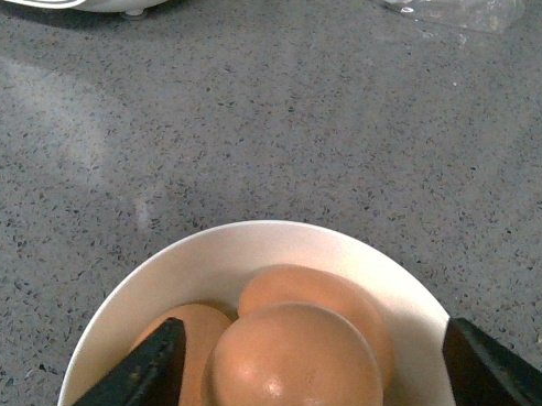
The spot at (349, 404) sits 3 in from the camera.
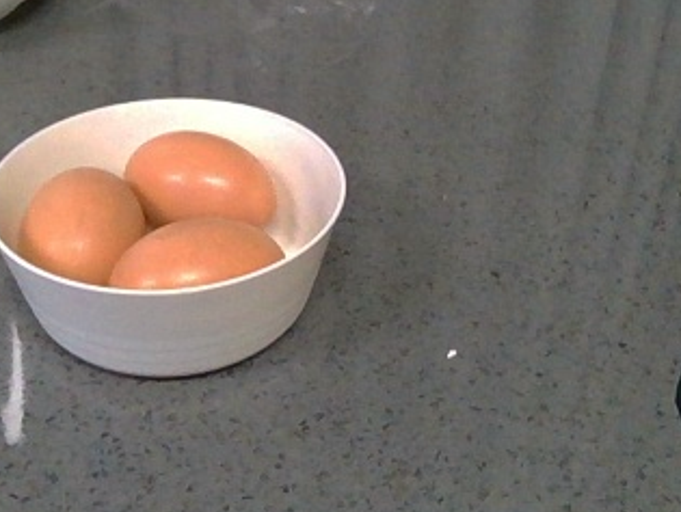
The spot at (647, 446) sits 10 in from the camera.
